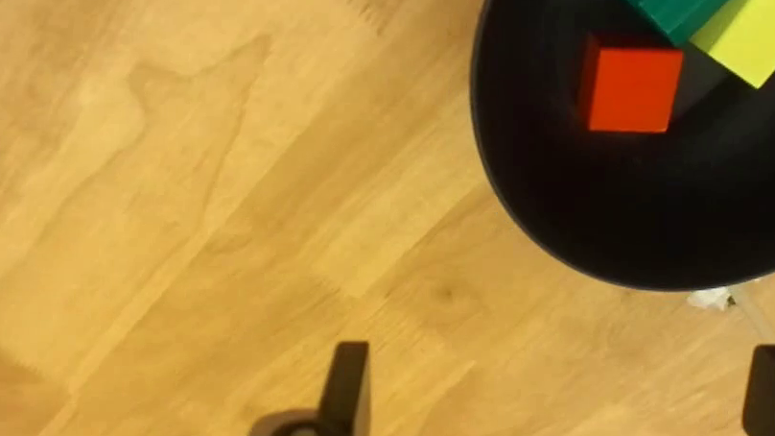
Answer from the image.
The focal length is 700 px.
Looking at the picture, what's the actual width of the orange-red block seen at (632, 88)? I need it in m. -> About 0.035 m.
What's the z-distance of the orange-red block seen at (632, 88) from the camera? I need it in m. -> I'd estimate 0.283 m.
